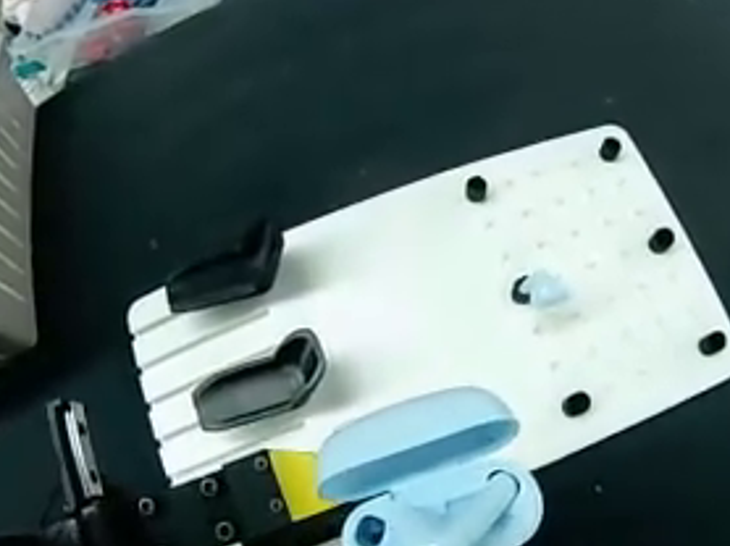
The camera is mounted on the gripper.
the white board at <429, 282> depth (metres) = 0.273
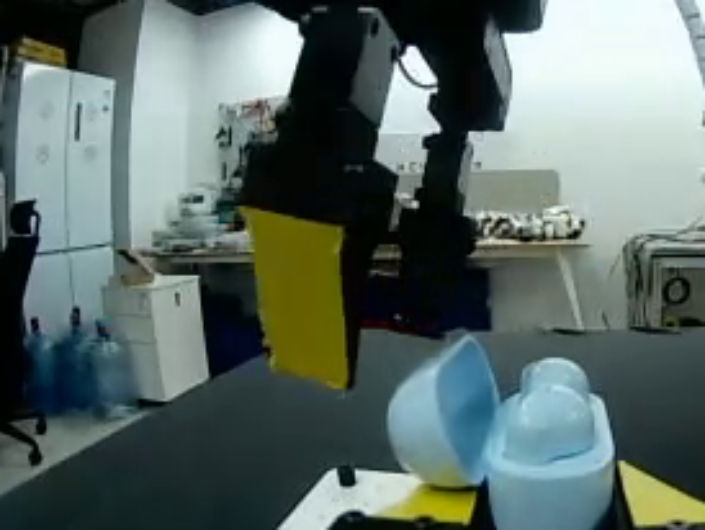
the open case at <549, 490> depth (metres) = 0.079
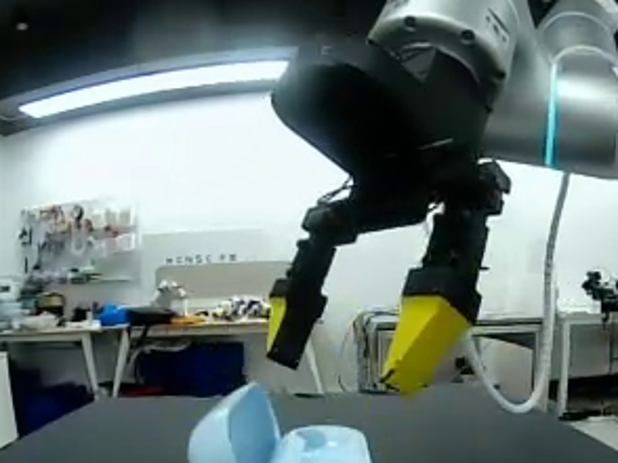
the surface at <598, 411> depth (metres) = 2.526
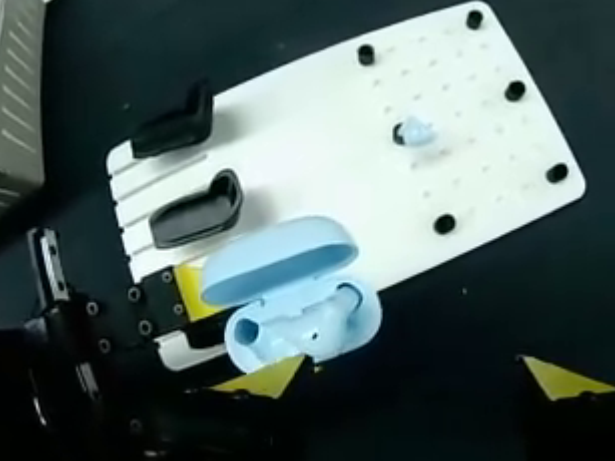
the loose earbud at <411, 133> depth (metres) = 0.220
